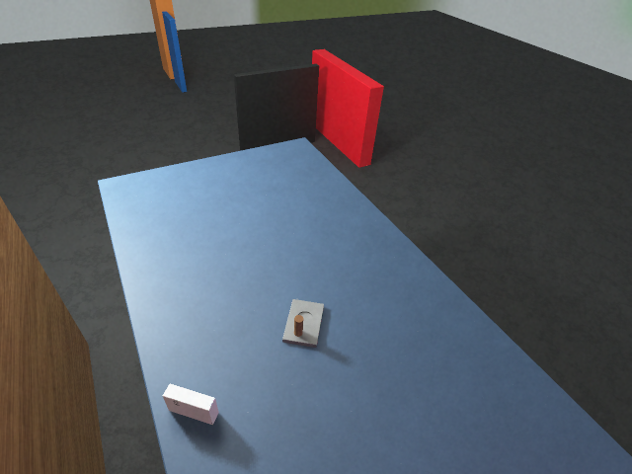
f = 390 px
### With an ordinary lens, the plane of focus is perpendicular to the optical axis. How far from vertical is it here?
42°.

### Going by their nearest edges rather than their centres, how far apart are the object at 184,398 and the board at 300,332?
0.16 m.

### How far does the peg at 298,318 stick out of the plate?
0.04 m.

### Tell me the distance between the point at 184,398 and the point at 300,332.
0.22 m.

